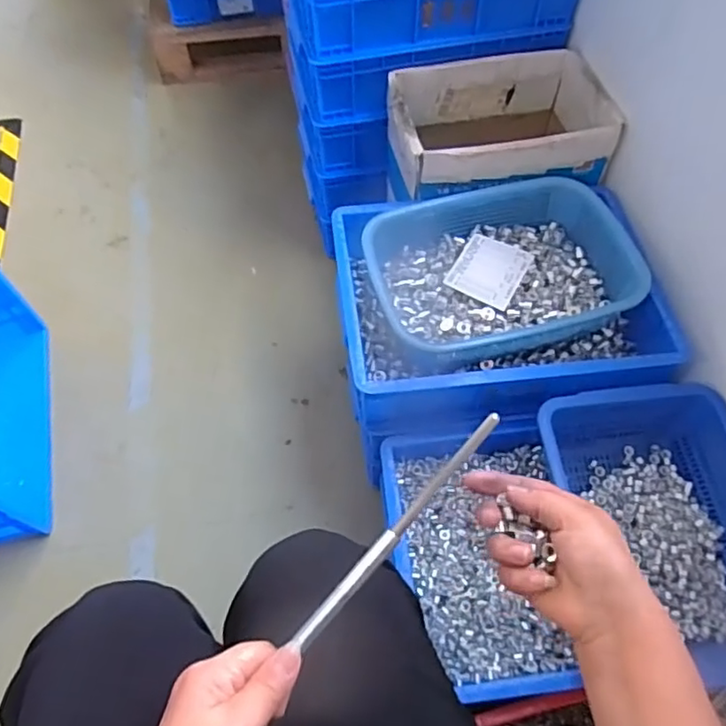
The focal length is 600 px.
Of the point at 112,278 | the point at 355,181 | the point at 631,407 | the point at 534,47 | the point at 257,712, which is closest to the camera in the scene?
the point at 257,712

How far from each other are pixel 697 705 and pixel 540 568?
11.6cm

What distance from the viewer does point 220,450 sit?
1007mm

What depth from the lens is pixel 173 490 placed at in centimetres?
95.9

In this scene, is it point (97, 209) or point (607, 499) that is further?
point (97, 209)

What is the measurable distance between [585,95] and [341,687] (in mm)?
852

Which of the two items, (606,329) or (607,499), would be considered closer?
(607,499)

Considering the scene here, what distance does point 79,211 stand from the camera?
4.279 feet

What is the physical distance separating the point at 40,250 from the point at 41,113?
40.8cm

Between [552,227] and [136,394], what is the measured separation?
0.76 metres

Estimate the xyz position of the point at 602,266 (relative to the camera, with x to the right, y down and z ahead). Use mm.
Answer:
(336, -135, 843)

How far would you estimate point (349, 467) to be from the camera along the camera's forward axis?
0.97 meters

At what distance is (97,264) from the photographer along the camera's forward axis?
4.005 feet

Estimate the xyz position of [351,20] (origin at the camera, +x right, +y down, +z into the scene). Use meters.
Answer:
(-0.017, -0.479, 0.841)

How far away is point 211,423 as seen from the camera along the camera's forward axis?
1037mm

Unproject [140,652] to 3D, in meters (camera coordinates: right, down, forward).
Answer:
(-0.159, 0.206, 0.428)

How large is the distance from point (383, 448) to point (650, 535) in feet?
1.09

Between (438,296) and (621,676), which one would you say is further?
(438,296)

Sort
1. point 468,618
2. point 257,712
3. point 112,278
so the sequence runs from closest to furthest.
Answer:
1. point 257,712
2. point 468,618
3. point 112,278

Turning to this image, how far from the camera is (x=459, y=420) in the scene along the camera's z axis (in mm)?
778

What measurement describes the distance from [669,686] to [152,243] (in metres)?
1.18

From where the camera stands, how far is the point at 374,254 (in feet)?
2.57

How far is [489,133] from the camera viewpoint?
3.457ft
